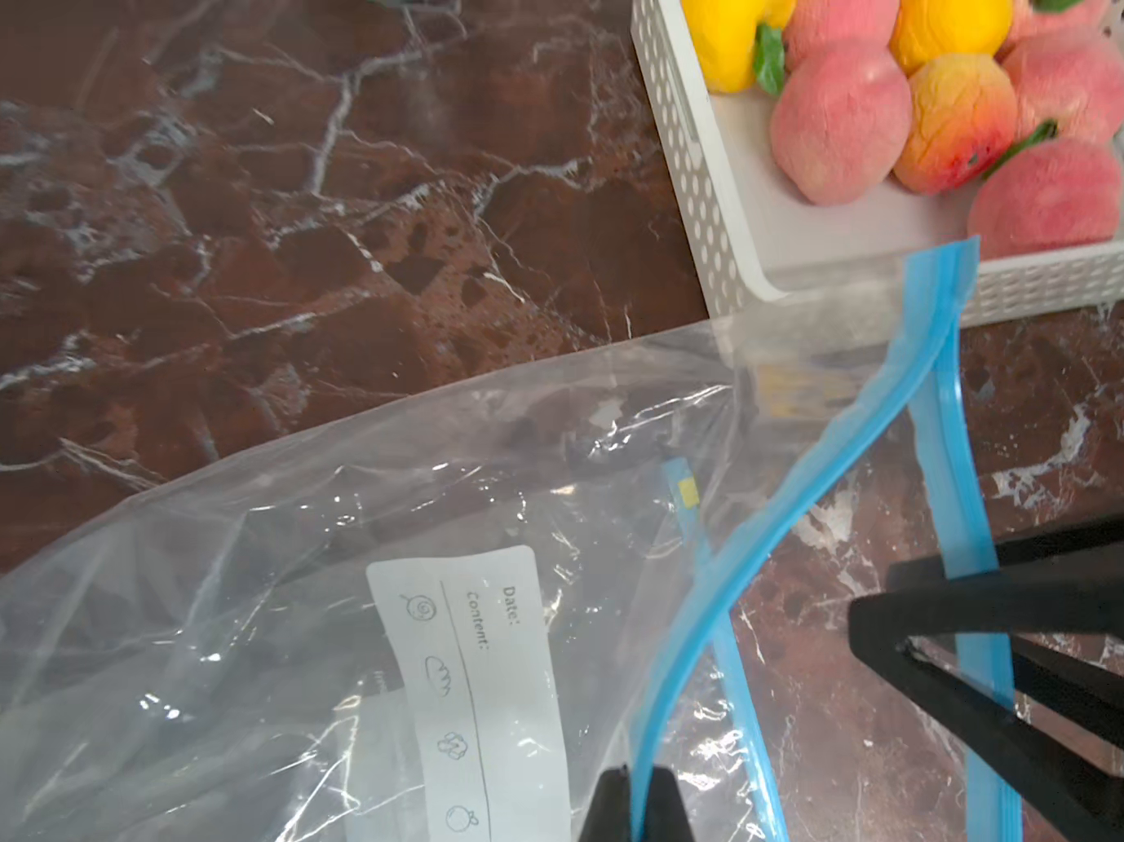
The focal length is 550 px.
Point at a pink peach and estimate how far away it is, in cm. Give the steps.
Pixel: (845, 107)
Edges: (799, 69), (888, 170)
Size in the image = sqrt((888 - 799)^2 + (170 - 69)^2) = 135 px
Actual size ≈ 7.2 cm
Depth = focal length * actual size / size in the image = 550 * 7.2 / 135 = 29.3 cm
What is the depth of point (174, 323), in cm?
28.1
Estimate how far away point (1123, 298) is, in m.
0.364
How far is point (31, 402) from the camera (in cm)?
26.2
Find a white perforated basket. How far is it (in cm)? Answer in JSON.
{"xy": [839, 235], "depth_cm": 34.9}
